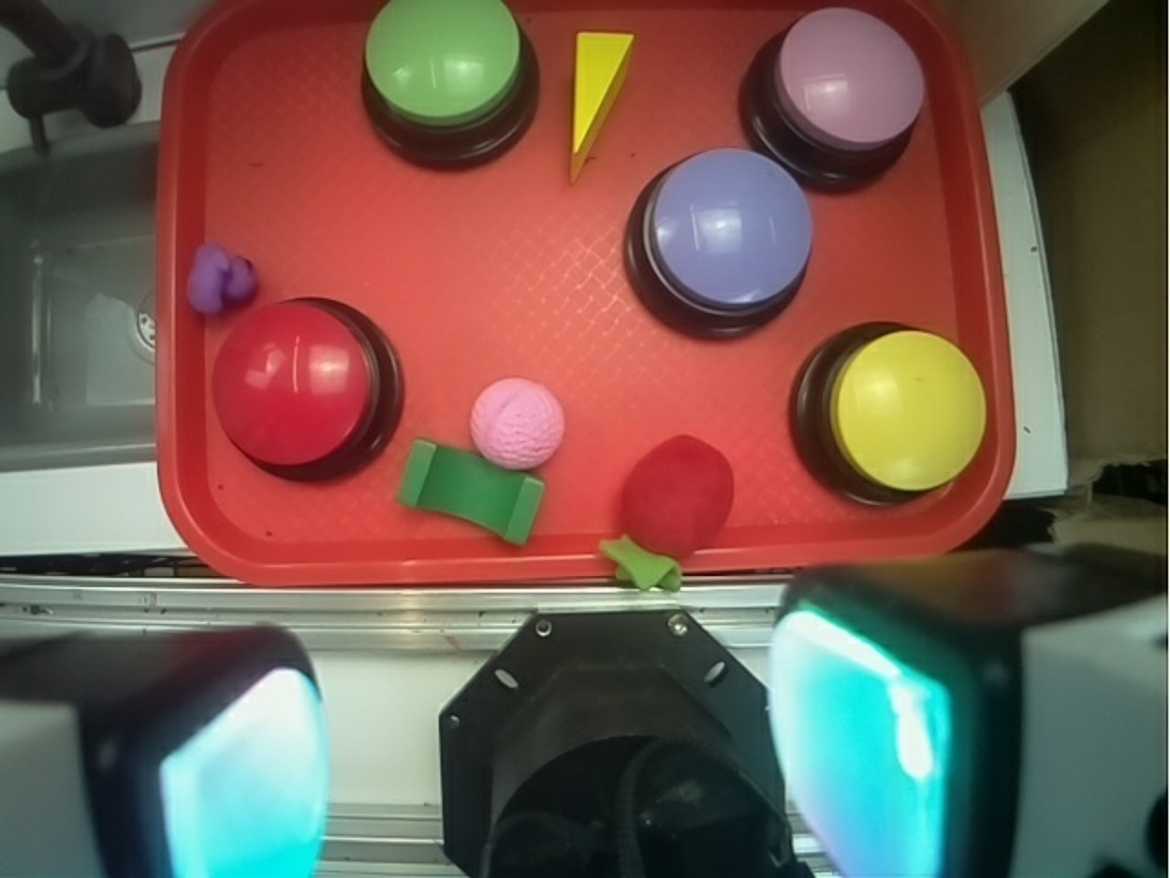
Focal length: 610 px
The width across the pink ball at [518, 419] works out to 4.0cm.
